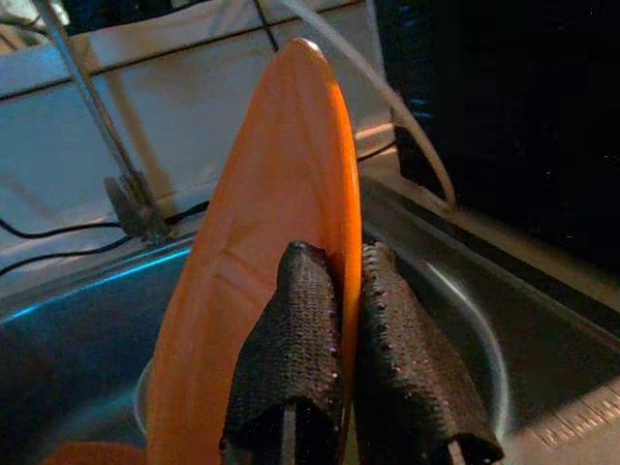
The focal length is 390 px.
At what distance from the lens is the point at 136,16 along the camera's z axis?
0.41 m

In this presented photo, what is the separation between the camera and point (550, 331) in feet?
0.67

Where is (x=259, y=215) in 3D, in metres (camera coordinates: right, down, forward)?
(-0.026, -0.006, 0.200)

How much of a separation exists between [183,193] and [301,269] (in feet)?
1.56

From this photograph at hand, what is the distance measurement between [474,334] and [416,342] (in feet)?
0.61

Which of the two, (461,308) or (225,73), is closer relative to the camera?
(461,308)

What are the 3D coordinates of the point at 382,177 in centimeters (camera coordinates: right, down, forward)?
(8.6, -5.9, 45.8)

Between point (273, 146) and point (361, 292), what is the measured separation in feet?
0.39

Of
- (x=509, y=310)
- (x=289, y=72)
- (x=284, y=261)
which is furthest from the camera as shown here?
(x=509, y=310)

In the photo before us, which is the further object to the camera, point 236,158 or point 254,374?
point 236,158

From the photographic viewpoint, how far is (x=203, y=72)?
18.39 inches

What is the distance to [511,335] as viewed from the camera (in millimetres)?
211

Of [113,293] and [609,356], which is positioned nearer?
[609,356]

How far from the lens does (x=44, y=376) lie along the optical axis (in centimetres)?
43.0

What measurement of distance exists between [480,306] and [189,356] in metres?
0.18

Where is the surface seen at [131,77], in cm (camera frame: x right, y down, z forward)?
(-20.5, -17.3, 44.6)

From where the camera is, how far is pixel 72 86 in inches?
17.15

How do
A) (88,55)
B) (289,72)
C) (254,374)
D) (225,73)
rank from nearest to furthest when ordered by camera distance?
(254,374), (289,72), (88,55), (225,73)

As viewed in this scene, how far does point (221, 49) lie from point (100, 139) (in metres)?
0.18

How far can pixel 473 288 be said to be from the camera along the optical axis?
254 millimetres

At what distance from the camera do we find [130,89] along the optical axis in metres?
0.45

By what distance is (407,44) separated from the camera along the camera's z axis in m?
0.34

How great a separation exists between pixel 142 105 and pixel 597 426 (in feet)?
1.62
